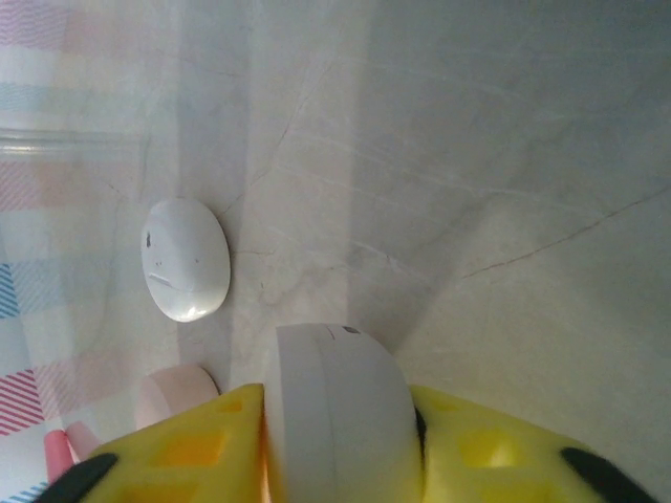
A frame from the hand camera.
Tell me if the white oval charging case at x=336, y=409 is nearer to the camera than 1.1 inches.
no
What's the spatial distance between the white oval charging case at x=336, y=409 and the point at x=331, y=339?
roughly 0.7 inches
How far away does the point at x=559, y=107 sit from the point where this was shot?
roughly 2.9 inches
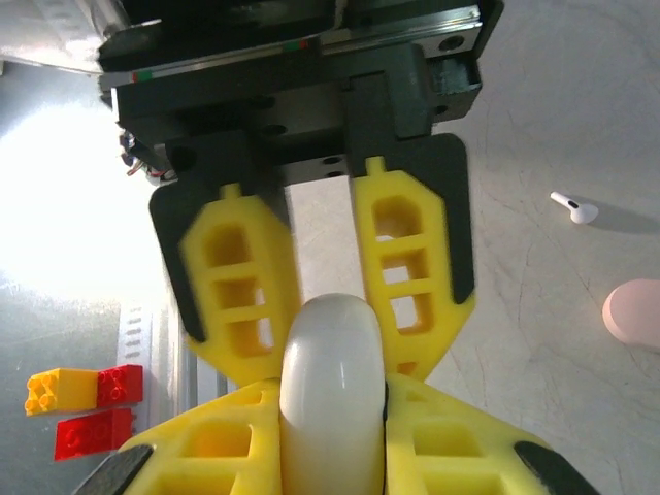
Tell me if the point at x=381, y=423 is nearer to the camera than 2 inches.
no
What's the spatial distance between the earbud at x=574, y=208 and the point at x=58, y=369?
roughly 16.2 inches
How far away does the earbud at x=574, y=208 sit from the point where this was shot?
roughly 10.9 inches
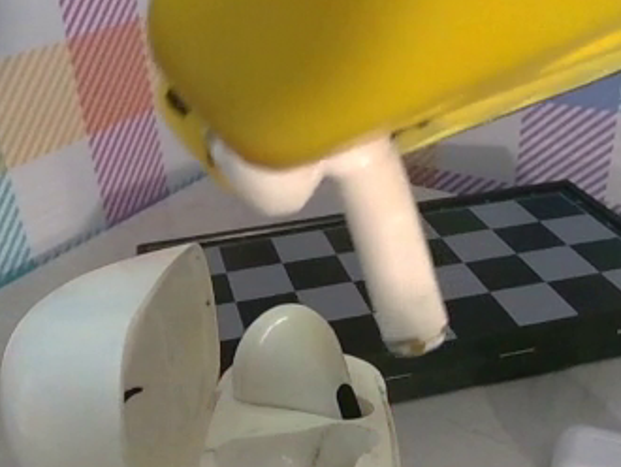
Tell me if the point at x=76, y=119 is nearer to the camera than 60 inches.
yes
What's the spatial distance between the point at x=70, y=136 and the point at x=153, y=417?
roughly 25.0 inches
How far away does the point at x=362, y=51 sit from the point where this was shot?
roughly 1.8 inches
